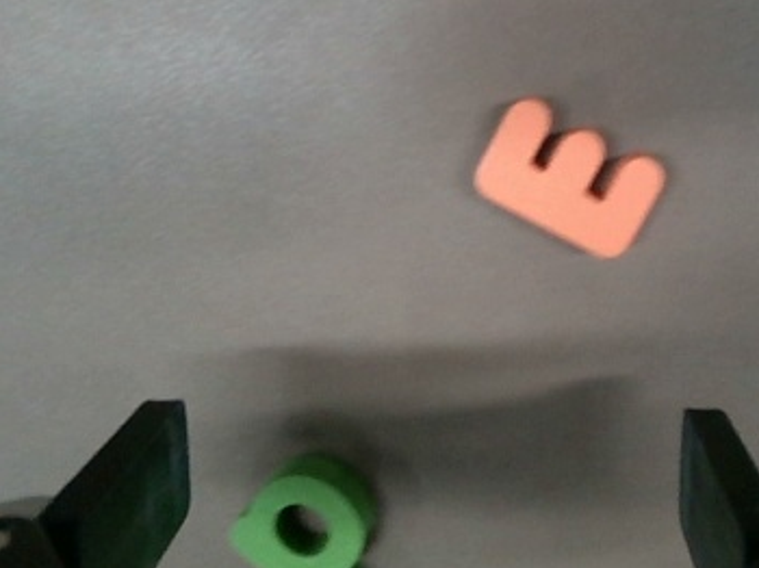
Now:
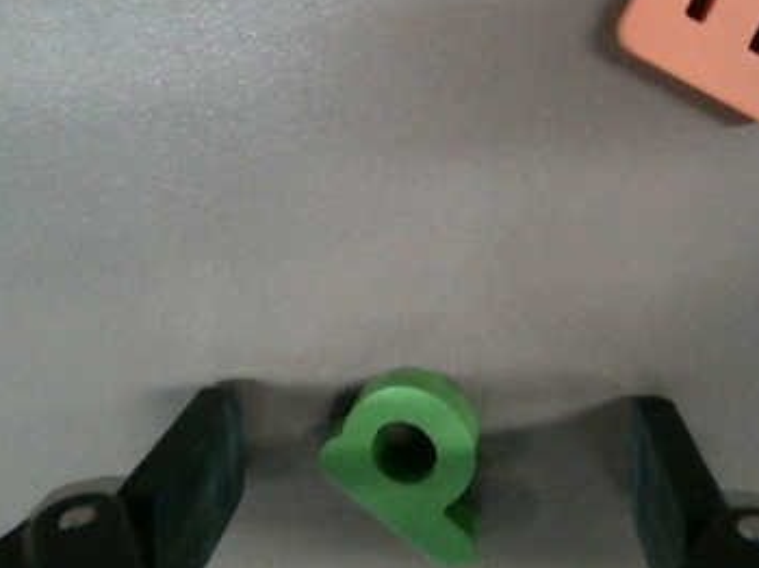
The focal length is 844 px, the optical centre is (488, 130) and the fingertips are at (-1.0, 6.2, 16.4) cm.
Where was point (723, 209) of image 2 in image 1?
[572, 319]
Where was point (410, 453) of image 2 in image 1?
[308, 530]
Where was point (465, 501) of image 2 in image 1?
out of view
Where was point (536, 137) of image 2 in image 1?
[417, 247]
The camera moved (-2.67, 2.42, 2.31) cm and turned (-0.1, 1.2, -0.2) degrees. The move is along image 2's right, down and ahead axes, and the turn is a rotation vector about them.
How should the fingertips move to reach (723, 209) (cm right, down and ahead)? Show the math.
Same point in image 1: (572, 319)
Lens distortion: small
Without the rotation = (572, 319) rotated by (0.1, -1.2, 0.2) degrees = (553, 317)
Disparity in x = 553 − 723 = -170 px
Pixels from centre = 553 − 488 = 65 px
Depth = (focal length × move right − pixels from centre × move ahead) ÷ disparity = (844 × (-2.67) − 65 × 2.31) ÷ (-170) = (-2253.48 − 150.15) ÷ (-170) = -2403.63 ÷ (-170) = 14.1 cm
Right of the camera = (x − centre x) × depth ÷ focal length = (723 − 488) × 14.1 ÷ 844 = 3.9 cm
Down from the camera = (y − centre y) × depth ÷ focal length = (209 − 130) × 14.1 ÷ 844 = 1.3 cm
From the fingertips = (right, down, depth) − fingertips = (3.9, 1.3, 14.1) − (-1.0, 6.2, 16.4) = (4.9, -4.9, -2.3) cm
Is that point where the fingertips would close? no
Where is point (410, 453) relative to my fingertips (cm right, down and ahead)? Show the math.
Same point in image 1: (308, 530)
Lens distortion: small
Without the rotation = (308, 530) rotated by (0.1, -1.2, 0.2) degrees = (288, 529)
Disparity in x = 288 − 410 = -122 px
Pixels from centre = 288 − 488 = -200 px
Depth = (focal length × move right − pixels from centre × move ahead) ÷ disparity = (844 × (-2.67) − (-200) × 2.31) ÷ (-122) = (-2253.48 − (-462)) ÷ (-122) = -1791.48 ÷ (-122) = 14.7 cm
Right of the camera = (x − centre x) × depth ÷ focal length = (410 − 488) × 14.7 ÷ 844 = -1.4 cm
Down from the camera = (y − centre y) × depth ÷ focal length = (453 − 130) × 14.7 ÷ 844 = 5.6 cm
From the fingertips = (right, down, depth) − fingertips = (-1.4, 5.6, 14.7) − (-1.0, 6.2, 16.4) = (-0.4, -0.6, -1.7) cm
Is that point where the fingertips would close? yes
